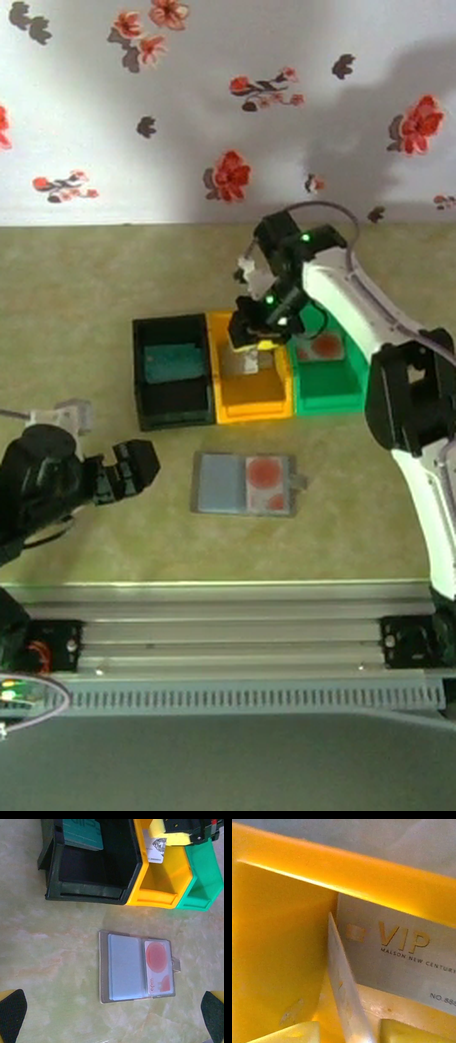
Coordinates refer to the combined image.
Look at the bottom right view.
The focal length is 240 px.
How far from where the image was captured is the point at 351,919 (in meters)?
0.132

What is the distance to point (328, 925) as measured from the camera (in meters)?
0.135

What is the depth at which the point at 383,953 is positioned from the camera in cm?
12.8

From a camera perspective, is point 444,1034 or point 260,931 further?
point 444,1034

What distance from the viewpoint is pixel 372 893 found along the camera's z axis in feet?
0.192

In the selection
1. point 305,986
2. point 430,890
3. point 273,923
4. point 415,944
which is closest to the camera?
point 430,890

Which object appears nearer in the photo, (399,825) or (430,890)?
(430,890)

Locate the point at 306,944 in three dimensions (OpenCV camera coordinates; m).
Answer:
(-0.020, 0.007, 0.125)

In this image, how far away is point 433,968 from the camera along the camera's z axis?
0.117 metres

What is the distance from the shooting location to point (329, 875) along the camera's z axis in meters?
0.062

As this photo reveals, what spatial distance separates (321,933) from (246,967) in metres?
0.050

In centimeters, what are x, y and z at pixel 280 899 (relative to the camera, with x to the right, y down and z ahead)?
(-2.5, -1.3, 9.5)

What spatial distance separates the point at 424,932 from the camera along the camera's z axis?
0.115m

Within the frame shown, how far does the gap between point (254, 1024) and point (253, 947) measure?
0.142 feet

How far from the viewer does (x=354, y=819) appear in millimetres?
133

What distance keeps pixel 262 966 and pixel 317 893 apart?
4.2 centimetres

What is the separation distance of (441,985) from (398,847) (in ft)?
0.247

